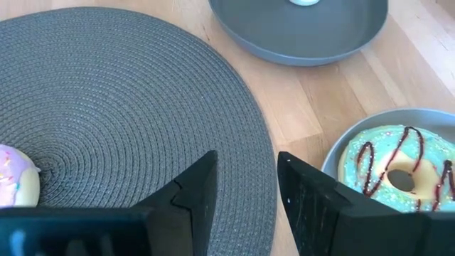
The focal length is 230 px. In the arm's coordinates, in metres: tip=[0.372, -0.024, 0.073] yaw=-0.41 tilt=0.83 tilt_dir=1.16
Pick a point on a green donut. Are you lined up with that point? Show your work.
Green donut: pixel (398, 168)
Where the gripper would land if lowered vertically: (241, 197)
Error right in the image ~ 0.113 m
Error up in the image ~ 0.018 m
Image right, in the arm's axes = (cos(yaw), sin(yaw)) = (cos(-0.41), sin(-0.41)) = (0.917, -0.399)
Image up, in the arm's axes = (-sin(yaw), cos(yaw)) = (0.399, 0.917)
Move = error right * image right + error up * image up = 0.113 * (0.917, -0.399) + 0.018 * (0.399, 0.917) = (0.111, -0.029) m
New position = tip + move = (0.372, -0.024) + (0.111, -0.029) = (0.483, -0.053) m
Length of the move = sqrt(0.111**2 + (-0.029)**2) = 0.115 m
Lined up (within 0.02 m)? 0.115 >= 0.02, so no
